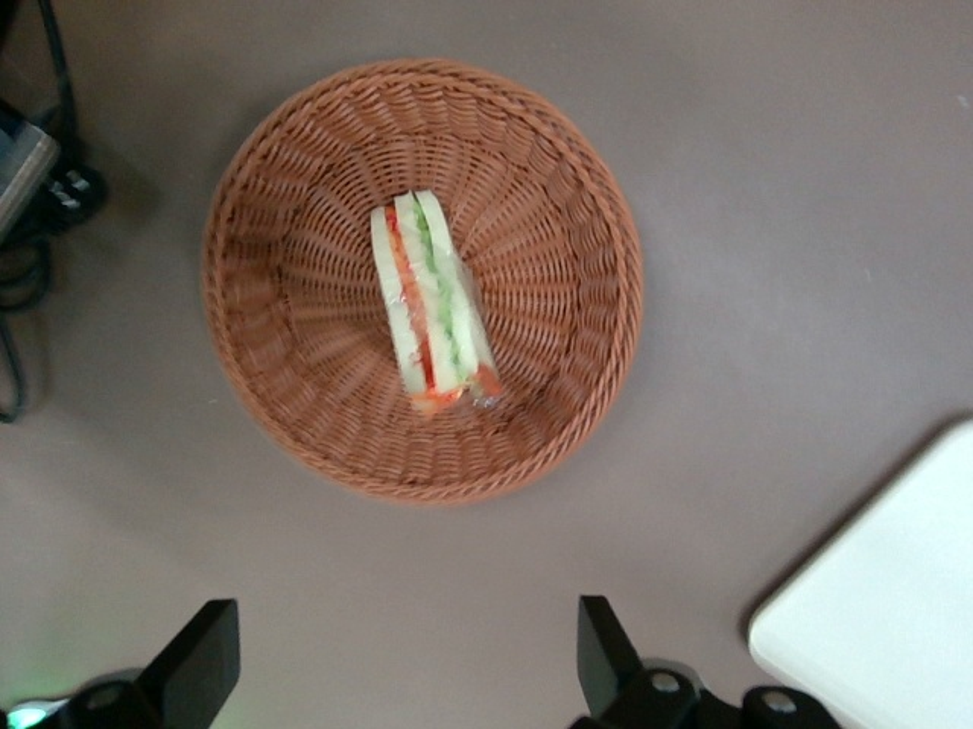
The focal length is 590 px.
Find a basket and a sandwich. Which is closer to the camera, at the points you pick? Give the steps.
Basket: pixel (291, 274), depth ≈ 43.3 cm
Sandwich: pixel (432, 304), depth ≈ 34.6 cm
Comparison: 34.6 < 43.3
Closer to the camera: sandwich
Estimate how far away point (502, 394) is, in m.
0.445
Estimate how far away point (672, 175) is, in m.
0.411
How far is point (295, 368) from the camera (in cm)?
44.5
